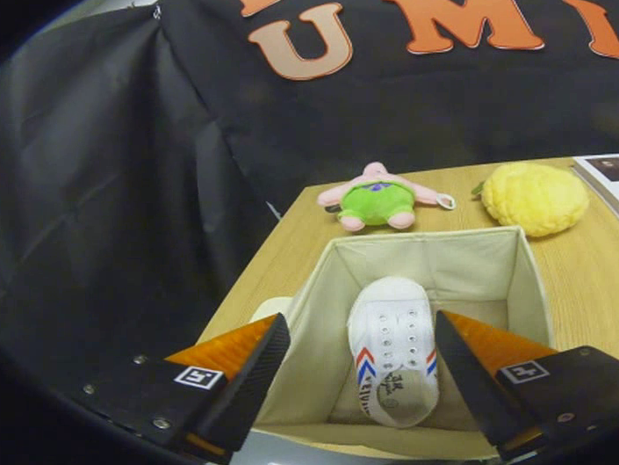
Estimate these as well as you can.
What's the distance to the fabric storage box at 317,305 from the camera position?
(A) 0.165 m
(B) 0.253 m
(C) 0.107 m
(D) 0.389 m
(B) 0.253 m
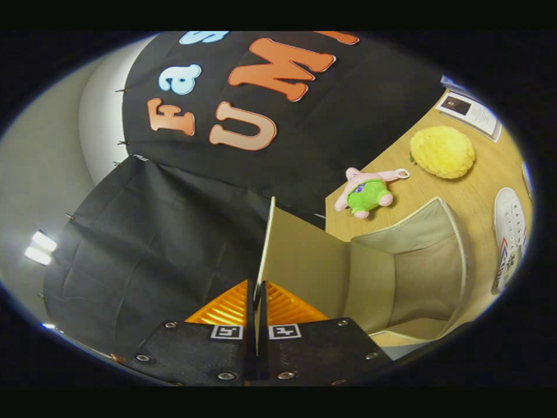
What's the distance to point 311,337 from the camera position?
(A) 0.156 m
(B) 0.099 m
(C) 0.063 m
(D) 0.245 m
(C) 0.063 m
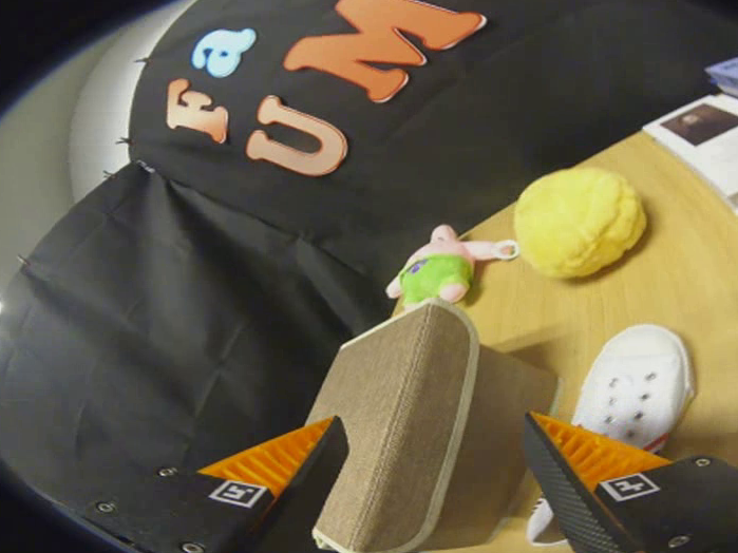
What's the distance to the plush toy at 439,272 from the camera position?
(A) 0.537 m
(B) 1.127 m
(A) 0.537 m
